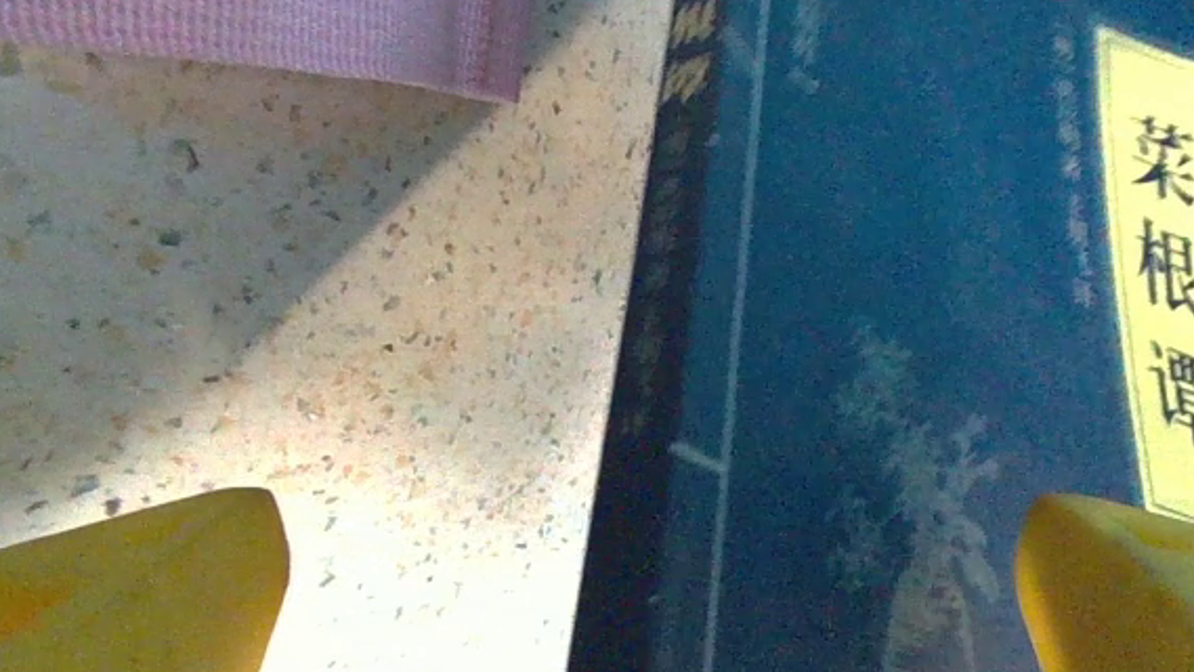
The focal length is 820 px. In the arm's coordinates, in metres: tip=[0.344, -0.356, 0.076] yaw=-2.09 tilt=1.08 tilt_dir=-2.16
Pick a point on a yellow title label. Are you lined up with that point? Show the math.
Yellow title label: pixel (1176, 280)
Going straight down, the gripper lands at: (274, 366)
Error right in the image ~ 0.098 m
Error up in the image ~ -0.005 m, ignoring height (the point only appears above the landing spot because of the viewpoint)
Image right, in the arm's axes = (cos(yaw), sin(yaw)) = (cos(-2.09), sin(-2.09)) = (-0.496, -0.868)
Image up, in the arm's axes = (-sin(yaw), cos(yaw)) = (0.868, -0.496)
Move = error right * image right + error up * image up = 0.098 * (-0.496, -0.868) + (-0.005) * (0.868, -0.496) = (-0.053, -0.083) m
New position = tip + move = (0.344, -0.356) + (-0.053, -0.083) = (0.291, -0.439) m
Length of the move = sqrt((-0.053)**2 + (-0.083)**2) = 0.098 m
Lined up (within 0.02 m)? 0.098 >= 0.02, so no
